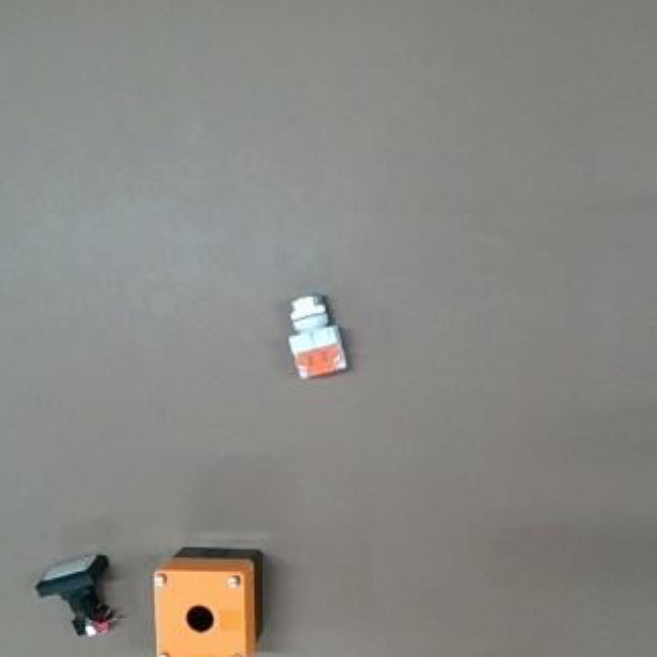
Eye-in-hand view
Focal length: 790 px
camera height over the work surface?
25.1 in
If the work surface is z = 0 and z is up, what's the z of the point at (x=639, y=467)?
0.0 in
